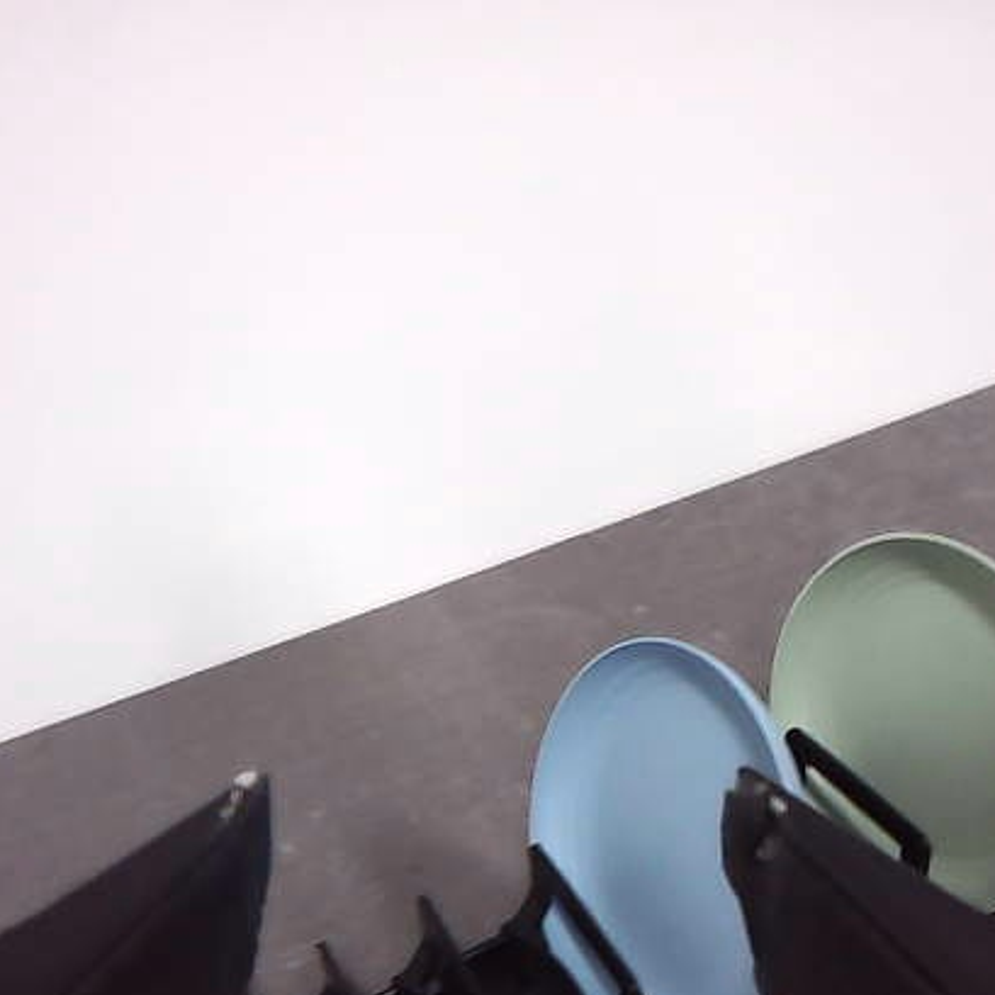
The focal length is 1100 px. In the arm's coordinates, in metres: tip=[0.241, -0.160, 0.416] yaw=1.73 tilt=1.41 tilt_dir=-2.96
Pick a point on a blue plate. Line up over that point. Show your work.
Blue plate: at (653, 731)
Spot straight below the gripper: below the picture
Gap right in the picture ≈ 0.049 m
Gap up in the picture ≈ 0.356 m
Picture right, in the arm's axes = (cos(yaw), sin(yaw)) = (cos(1.73), sin(1.73)) = (-0.159, 0.987)
Picture up, in the arm's axes = (-sin(yaw), cos(yaw)) = (-0.987, -0.159)
Move = gap right × picture right + gap up × picture up = 0.049 × (-0.159, 0.987) + 0.356 × (-0.987, -0.159) = (-0.359, -0.008) m
Goal = tip + move = (0.241, -0.160) + (-0.359, -0.008) = (-0.118, -0.168) m
Distance to move = √((-0.359)² + (-0.008)²) = 0.359 m
Already lined up (within 0.02 m)? 0.359 ≥ 0.02, so no
